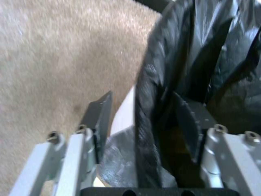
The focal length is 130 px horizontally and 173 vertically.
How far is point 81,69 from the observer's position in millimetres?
359

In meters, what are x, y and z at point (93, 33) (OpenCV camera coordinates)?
(-0.108, -0.139, 0.386)

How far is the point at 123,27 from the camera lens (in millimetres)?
422

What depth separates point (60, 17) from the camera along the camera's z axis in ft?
1.185

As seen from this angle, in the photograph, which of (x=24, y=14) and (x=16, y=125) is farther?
(x=24, y=14)

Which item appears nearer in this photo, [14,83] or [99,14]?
[14,83]

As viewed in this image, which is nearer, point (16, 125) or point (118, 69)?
point (16, 125)

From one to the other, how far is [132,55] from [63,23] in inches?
8.09

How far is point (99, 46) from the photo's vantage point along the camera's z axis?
15.23 inches

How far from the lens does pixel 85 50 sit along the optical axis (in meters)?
0.371

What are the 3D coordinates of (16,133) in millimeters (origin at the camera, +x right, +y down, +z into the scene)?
(-246, 60, 284)

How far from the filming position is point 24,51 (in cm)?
31.7

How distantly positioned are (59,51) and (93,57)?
0.287 feet

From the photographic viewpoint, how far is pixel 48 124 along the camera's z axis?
0.308 metres

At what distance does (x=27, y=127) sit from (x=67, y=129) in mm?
81

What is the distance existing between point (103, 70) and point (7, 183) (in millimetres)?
279

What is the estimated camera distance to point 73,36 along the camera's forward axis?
1.199ft
